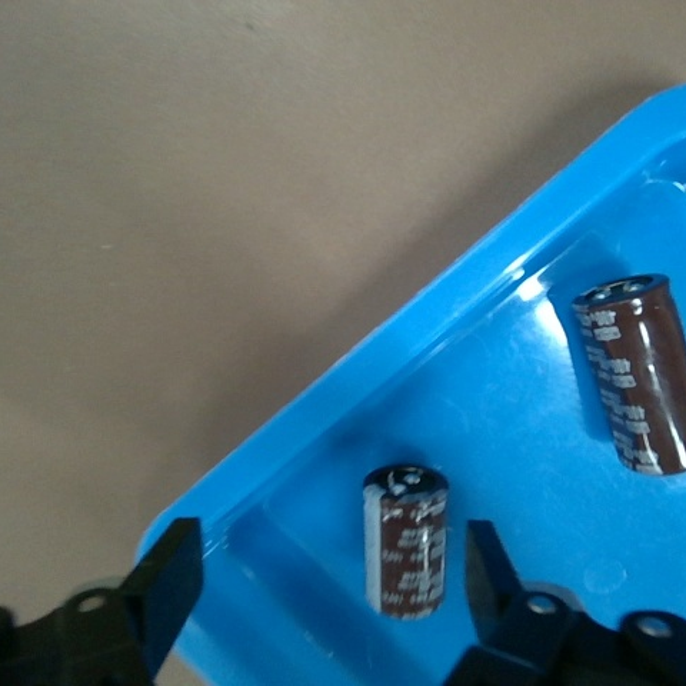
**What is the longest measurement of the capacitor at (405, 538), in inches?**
2.1 inches

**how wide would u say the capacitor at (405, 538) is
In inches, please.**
1.1 inches

